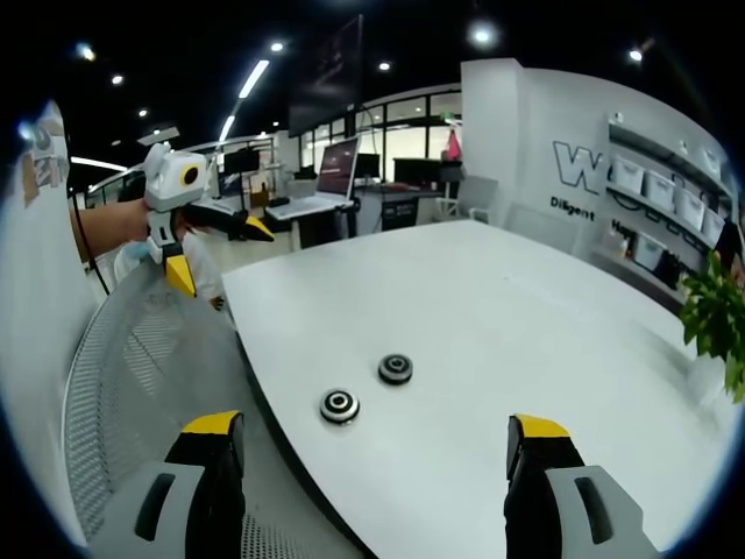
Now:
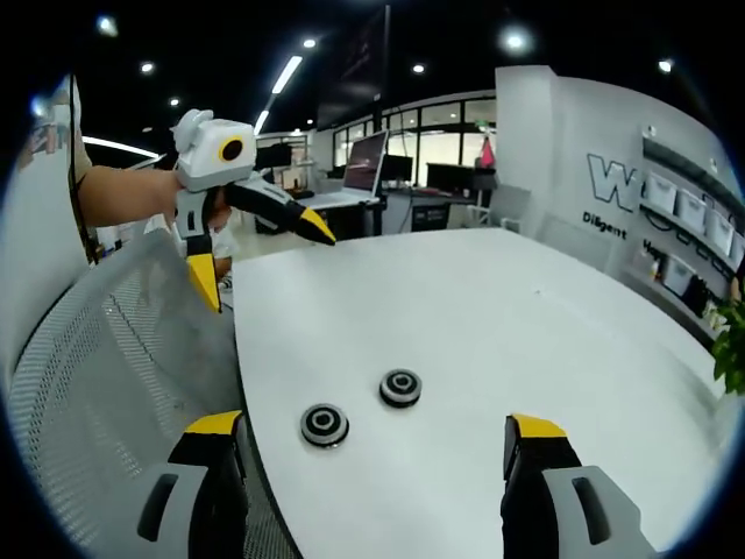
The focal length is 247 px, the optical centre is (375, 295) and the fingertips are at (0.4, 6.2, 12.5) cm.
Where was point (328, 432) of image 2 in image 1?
[344, 410]
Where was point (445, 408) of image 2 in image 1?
[434, 382]
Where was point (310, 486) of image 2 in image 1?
[335, 457]
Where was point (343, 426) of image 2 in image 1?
[355, 405]
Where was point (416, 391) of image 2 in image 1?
[408, 370]
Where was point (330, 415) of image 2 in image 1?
[343, 396]
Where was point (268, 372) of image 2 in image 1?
[279, 363]
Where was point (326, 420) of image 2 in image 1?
[341, 401]
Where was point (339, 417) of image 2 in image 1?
[351, 398]
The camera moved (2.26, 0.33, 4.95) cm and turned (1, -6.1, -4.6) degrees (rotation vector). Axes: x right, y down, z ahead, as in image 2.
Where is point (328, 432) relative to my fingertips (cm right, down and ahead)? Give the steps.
Same point in image 1: (344, 410)
Lens distortion: significant, but it mostly cancels in the depth
With the camera's turn undone = (344, 410) rotated by (-1, 6.1, 4.6) degrees = (361, 412)
Parallax in x = 361 - 328 = 33 px
Pixels from centre = 361 - 375 = -14 px
Depth = (focal length · move right - pixels from centre · move ahead) / parallax = (247 · 2.26 - (-14) · 4.95) / 33 = (558.22 - (-69.3)) / 33 = 627.52 / 33 = 19.0 cm
Right of the camera ≈ -4.1 cm
Down from the camera ≈ 12.1 cm
From the fingertips = (right, down, depth) - fingertips = (-4.1, 12.1, 19.0) - (0.4, 6.2, 12.5) = (-4.5, 5.9, 6.5) cm
Between the fingers? no
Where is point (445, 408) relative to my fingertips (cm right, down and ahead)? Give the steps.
Same point in image 1: (434, 382)
Lens distortion: too large to triangulate
Depth ≈ 23.1 cm
Right of the camera ≈ 7.3 cm
Down from the camera ≈ 11.8 cm
From the fingertips = (right, down, depth) - fingertips = (7.3, 11.8, 23.1) - (0.4, 6.2, 12.5) = (6.9, 5.6, 10.6) cm
Between the fingers? no
